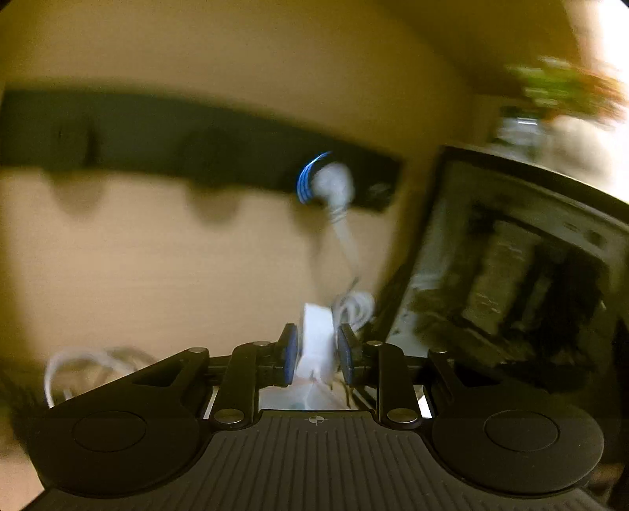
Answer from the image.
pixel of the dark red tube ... Dark red tube not visible
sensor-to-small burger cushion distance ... No small burger cushion in view
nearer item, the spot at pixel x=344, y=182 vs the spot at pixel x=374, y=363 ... The spot at pixel x=374, y=363
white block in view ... Y
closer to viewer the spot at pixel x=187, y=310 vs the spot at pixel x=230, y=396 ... The spot at pixel x=230, y=396
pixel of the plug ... x=334, y=183
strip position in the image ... x=197, y=146
